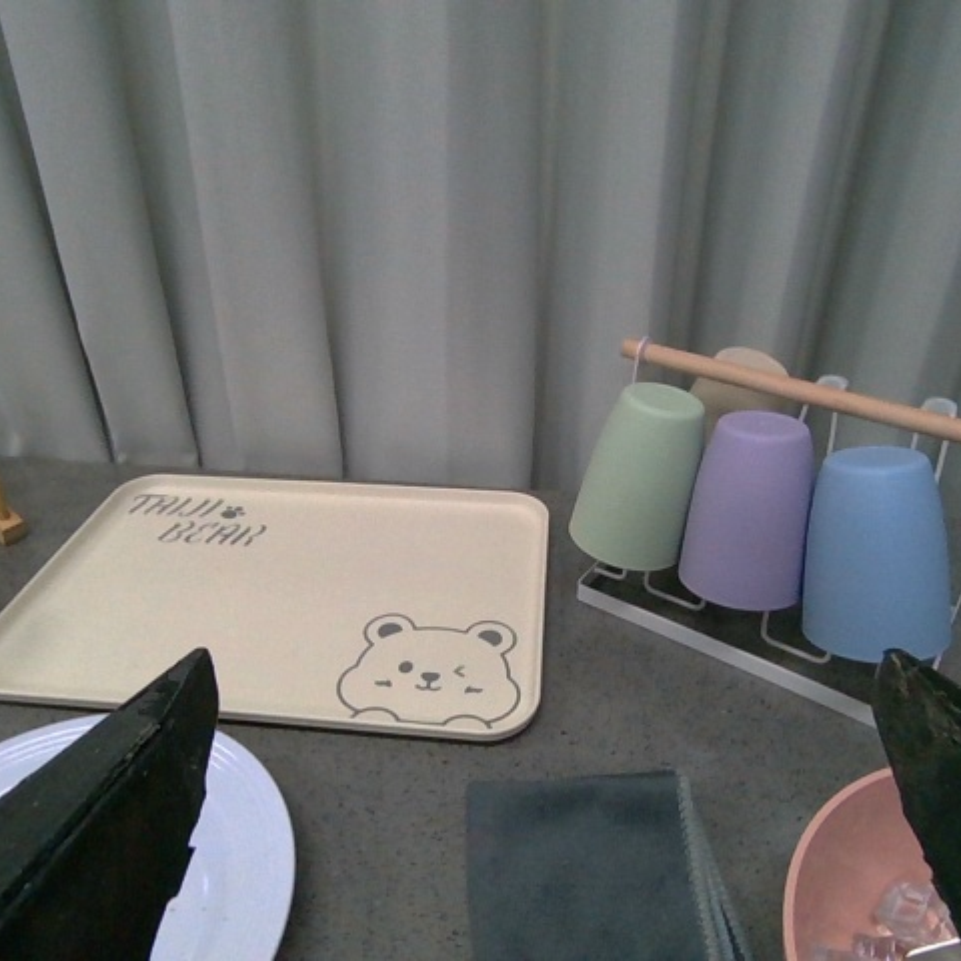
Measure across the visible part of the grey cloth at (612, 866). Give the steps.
True size ≈ 12.0 cm
Edges: (466, 871), (714, 864)
Size in pixels = √((714 − 466)² + (871 − 864)²) = 248 px
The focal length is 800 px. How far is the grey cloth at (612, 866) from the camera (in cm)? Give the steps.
Depth = focal length × true size ÷ size in pixels = 800 × 12.0 ÷ 248 = 38.7 cm
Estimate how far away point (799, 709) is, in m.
0.487
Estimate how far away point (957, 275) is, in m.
0.594
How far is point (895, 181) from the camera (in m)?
0.592
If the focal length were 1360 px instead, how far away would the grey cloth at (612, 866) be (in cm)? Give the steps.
Depth = focal length × true size ÷ size in pixels = 1360 × 12.0 ÷ 248 = 65.8 cm
